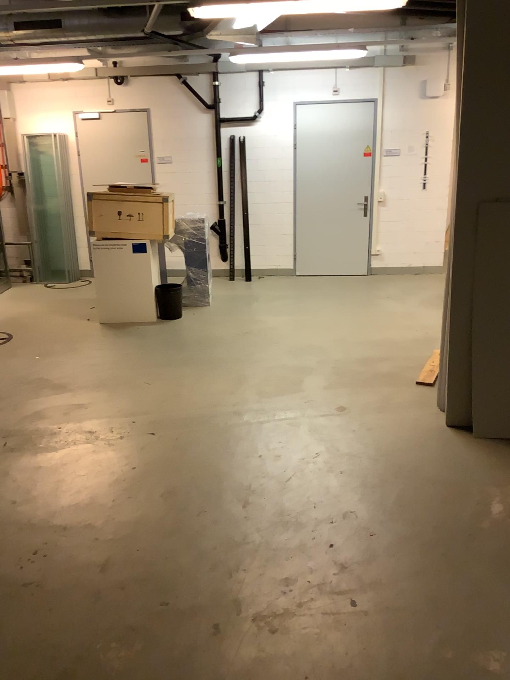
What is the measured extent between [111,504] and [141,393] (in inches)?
55.4

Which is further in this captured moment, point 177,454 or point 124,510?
point 177,454

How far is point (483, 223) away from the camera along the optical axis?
3.31 metres

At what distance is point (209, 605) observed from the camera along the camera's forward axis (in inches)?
85.1

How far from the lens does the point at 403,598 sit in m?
2.16

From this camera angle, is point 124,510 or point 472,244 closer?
point 124,510

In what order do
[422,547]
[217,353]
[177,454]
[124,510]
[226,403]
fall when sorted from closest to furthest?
[422,547], [124,510], [177,454], [226,403], [217,353]

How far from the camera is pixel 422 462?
3100 millimetres

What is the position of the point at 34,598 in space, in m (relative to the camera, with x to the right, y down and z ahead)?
(-0.87, 1.05, 2.23)

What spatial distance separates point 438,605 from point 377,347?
9.76 feet

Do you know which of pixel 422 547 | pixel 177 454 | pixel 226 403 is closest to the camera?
pixel 422 547

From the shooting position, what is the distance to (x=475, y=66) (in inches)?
124

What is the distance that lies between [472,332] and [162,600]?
231 centimetres

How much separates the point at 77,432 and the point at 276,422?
1.27 metres

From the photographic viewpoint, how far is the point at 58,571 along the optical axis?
2.38 m

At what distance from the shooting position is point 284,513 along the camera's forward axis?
8.91ft

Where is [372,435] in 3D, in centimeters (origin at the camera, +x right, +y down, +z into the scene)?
(72, 63, 342)

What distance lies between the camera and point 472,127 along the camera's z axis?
10.5 feet

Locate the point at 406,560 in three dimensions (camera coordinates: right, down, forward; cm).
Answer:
(64, 95, 236)

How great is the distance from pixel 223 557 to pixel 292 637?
0.51m

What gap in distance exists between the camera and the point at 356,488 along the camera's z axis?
9.46 feet

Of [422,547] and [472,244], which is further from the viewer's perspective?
[472,244]

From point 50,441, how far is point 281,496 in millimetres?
1532
